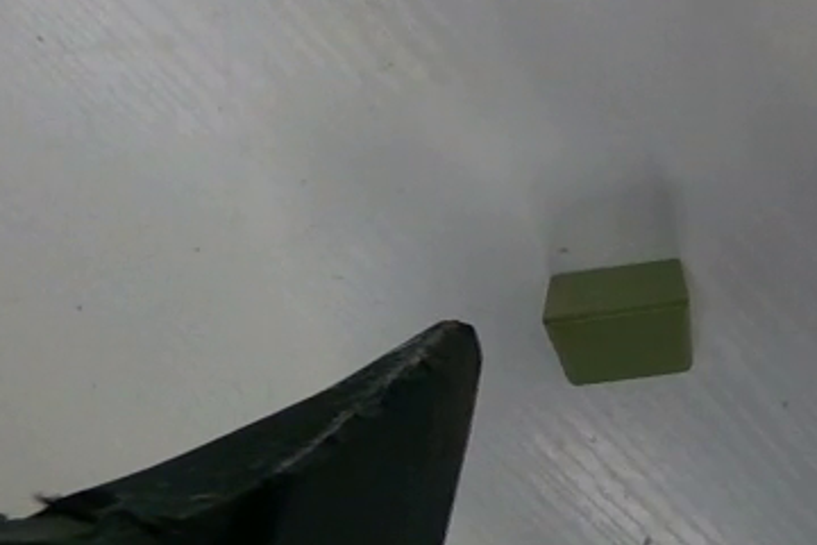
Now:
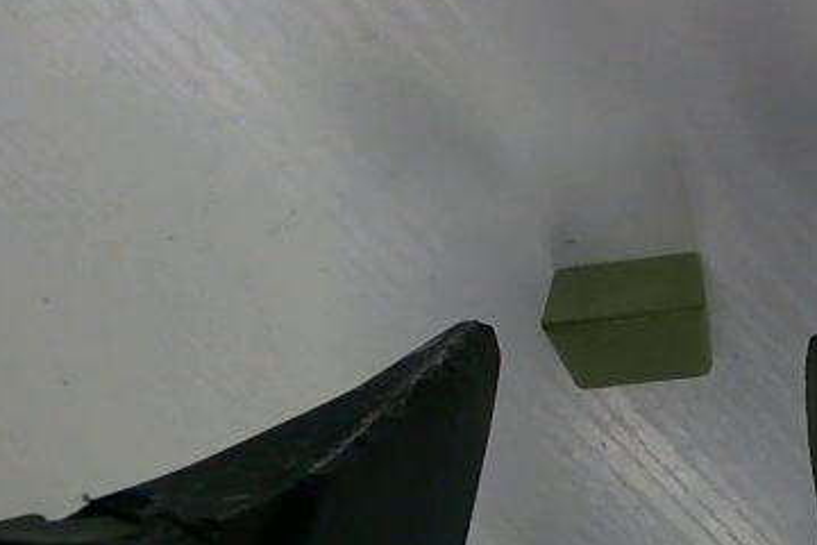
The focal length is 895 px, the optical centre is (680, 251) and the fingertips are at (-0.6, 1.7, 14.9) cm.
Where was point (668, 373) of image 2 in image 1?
[653, 369]
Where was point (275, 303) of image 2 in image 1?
[294, 309]
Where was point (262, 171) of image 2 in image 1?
[286, 187]
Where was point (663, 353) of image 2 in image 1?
[649, 350]
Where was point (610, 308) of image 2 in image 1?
[601, 305]
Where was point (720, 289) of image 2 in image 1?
[700, 292]
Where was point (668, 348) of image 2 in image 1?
[653, 345]
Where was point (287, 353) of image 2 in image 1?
[302, 355]
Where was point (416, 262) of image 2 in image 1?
[427, 270]
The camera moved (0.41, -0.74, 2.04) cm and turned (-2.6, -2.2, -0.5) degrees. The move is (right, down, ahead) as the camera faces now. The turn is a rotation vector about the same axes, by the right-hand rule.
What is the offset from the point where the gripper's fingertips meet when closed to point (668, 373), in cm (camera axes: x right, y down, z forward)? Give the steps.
Same point in image 1: (653, 369)
Lens distortion: small
Corrected for the turn = (653, 369) rotated by (2.6, 2.2, 0.5) degrees = (687, 328)
Shift in y = 328 - 373 = -45 px
Pixels from centre = 328 - 251 = 77 px
Depth = (focal length * move down - pixels from centre * move ahead) / shift = (895 * (-0.74) - 77 * 2.04) / (-45) = (-662.3 - 157.08) / (-45) = -819.38 / (-45) = 18.2 cm
Right of the camera = (x - centre x) * depth / focal length = (668 - 680) * 18.2 / 895 = -0.2 cm
Down from the camera = (y - centre y) * depth / focal length = (373 - 251) * 18.2 / 895 = 2.5 cm
Offset = (right, down, depth) - fingertips = (-0.2, 2.5, 18.2) - (-0.6, 1.7, 14.9) = (0.4, 0.8, 3.3) cm
Would closing now pinch that exact spot? no
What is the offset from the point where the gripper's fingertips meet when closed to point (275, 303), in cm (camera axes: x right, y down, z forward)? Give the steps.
Same point in image 1: (294, 309)
Lens distortion: small
Corrected for the turn = (294, 309) rotated by (2.6, 2.2, 0.5) degrees = (334, 265)
Shift in x = 334 - 275 = 59 px
Pixels from centre = 334 - 680 = -346 px
Depth = (focal length * move right - pixels from centre * move ahead) / shift = (895 * 0.41 - (-346) * 2.04) / 59 = (366.95 - (-705.84)) / 59 = 1072.79 / 59 = 18.2 cm
Right of the camera = (x - centre x) * depth / focal length = (275 - 680) * 18.2 / 895 = -8.2 cm
Down from the camera = (y - centre y) * depth / focal length = (303 - 251) * 18.2 / 895 = 1.1 cm
Offset = (right, down, depth) - fingertips = (-8.2, 1.1, 18.2) - (-0.6, 1.7, 14.9) = (-7.6, -0.6, 3.3) cm
Would closing now pinch that exact spot? no
